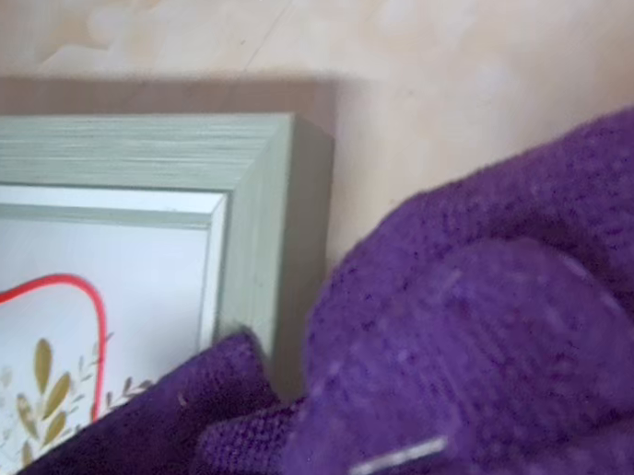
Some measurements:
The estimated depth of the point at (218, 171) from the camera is 14.8 cm.
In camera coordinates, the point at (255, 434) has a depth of 10.9 cm.
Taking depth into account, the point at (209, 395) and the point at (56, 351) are 6.4 cm apart.
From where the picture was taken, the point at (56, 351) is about 17.1 cm away.
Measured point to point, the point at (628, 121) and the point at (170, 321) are 12.0 cm apart.
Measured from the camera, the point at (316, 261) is 15.1 cm away.
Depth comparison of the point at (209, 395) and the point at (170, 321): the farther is the point at (170, 321).
